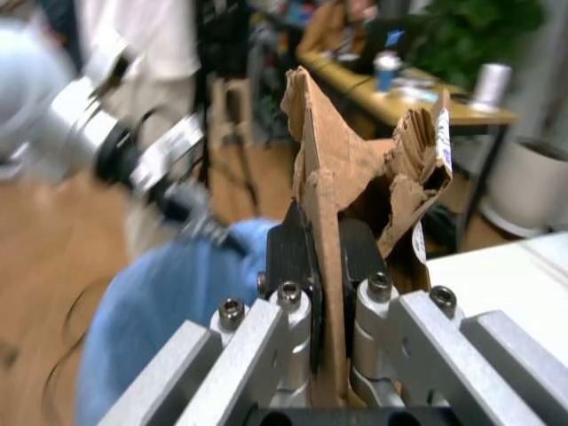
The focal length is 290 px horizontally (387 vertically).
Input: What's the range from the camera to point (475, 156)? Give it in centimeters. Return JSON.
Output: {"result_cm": 252.7}
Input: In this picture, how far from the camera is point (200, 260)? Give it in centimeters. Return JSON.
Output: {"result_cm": 33.1}
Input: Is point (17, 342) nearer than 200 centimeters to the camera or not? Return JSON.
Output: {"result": true}
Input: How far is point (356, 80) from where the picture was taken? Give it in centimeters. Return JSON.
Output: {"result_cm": 151.2}
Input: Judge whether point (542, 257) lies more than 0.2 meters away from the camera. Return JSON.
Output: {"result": true}
